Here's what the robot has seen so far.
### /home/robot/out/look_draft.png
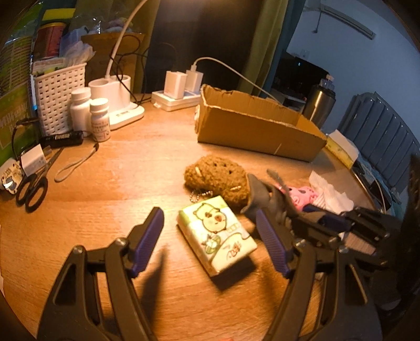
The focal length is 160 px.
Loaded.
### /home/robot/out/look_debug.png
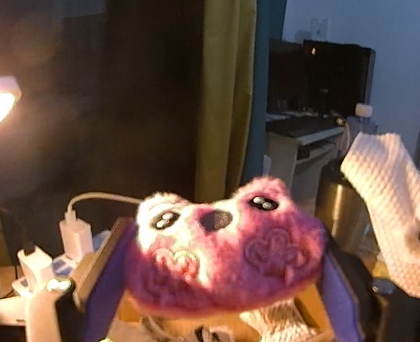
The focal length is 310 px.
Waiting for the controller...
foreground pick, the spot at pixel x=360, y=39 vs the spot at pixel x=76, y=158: the spot at pixel x=76, y=158
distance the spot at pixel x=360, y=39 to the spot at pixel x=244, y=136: 52 in
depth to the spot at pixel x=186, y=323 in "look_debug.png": 13 in
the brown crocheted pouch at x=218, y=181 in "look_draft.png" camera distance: 7 in
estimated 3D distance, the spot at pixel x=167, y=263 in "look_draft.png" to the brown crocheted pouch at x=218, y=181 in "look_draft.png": 4 in
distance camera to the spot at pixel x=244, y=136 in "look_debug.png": 40 in
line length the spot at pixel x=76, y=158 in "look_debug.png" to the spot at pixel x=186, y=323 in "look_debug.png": 21 in
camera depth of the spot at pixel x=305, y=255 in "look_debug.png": 4 in
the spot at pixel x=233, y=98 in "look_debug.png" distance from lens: 38 in
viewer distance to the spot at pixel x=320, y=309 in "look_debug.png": 12 in
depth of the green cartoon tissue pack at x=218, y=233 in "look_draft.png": 5 in
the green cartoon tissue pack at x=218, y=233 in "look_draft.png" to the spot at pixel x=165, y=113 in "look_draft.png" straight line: 11 in
